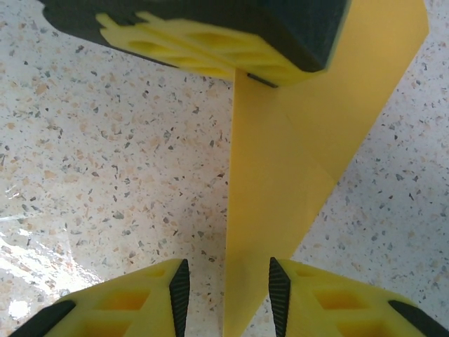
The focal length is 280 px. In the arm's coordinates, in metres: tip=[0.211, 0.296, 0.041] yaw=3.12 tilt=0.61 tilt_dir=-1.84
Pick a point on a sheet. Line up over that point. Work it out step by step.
Sheet: pixel (295, 154)
Spot straight below the gripper: (217, 257)
Error right in the image ≈ 0.038 m
Error up in the image ≈ 0.048 m
Image right, in the arm's axes = (cos(yaw), sin(yaw)) = (cos(3.12), sin(3.12)) = (-1.000, 0.022)
Image up, in the arm's axes = (-sin(yaw), cos(yaw)) = (-0.022, -1.000)
Move = error right * image right + error up * image up = 0.038 * (-1.000, 0.022) + 0.048 * (-0.022, -1.000) = (-0.039, -0.047) m
Target = tip + move = (0.211, 0.296) + (-0.039, -0.047) = (0.172, 0.249) m
Distance to move = sqrt((-0.039)^2 + (-0.047)^2) = 0.061 m
Already lined up (within 0.02 m)? 0.061 >= 0.02, so no
